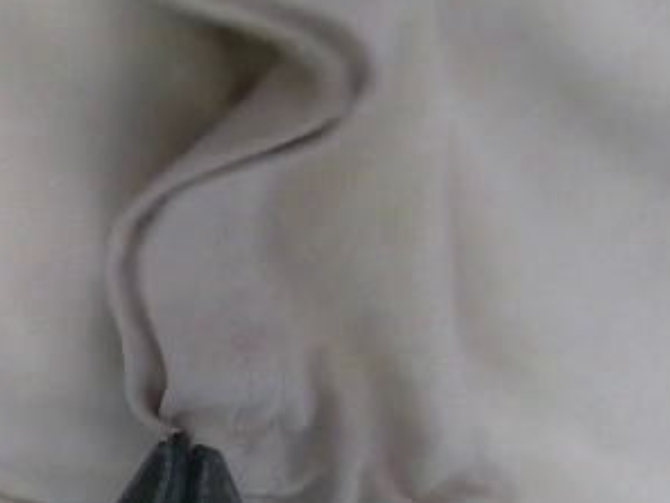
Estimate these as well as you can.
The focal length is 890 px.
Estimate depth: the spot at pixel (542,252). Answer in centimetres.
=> 17.1 cm
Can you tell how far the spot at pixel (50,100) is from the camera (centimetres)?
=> 13.6 cm
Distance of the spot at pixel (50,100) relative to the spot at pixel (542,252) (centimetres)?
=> 9.2 cm
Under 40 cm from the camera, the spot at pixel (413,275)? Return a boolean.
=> true
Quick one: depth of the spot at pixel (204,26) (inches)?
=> 5.5 in
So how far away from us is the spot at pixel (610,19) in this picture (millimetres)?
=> 161 mm
